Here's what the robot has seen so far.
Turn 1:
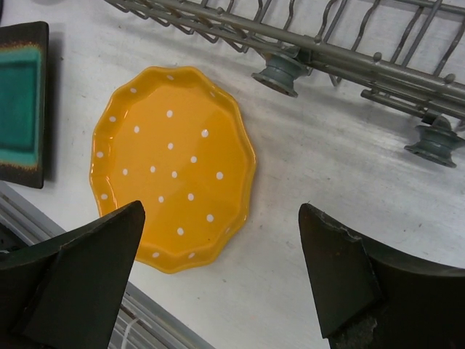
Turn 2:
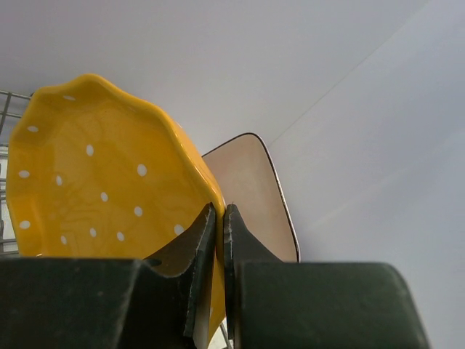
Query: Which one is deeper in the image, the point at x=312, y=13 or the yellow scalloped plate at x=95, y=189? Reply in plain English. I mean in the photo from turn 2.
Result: The point at x=312, y=13 is the more distant one.
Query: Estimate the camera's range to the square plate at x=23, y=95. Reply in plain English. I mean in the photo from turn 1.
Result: I'd estimate 39 centimetres.
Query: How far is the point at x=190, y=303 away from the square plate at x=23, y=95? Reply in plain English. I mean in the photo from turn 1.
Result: Roughly 36 centimetres.
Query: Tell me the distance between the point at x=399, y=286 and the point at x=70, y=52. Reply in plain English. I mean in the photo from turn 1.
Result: Roughly 43 centimetres in a straight line.
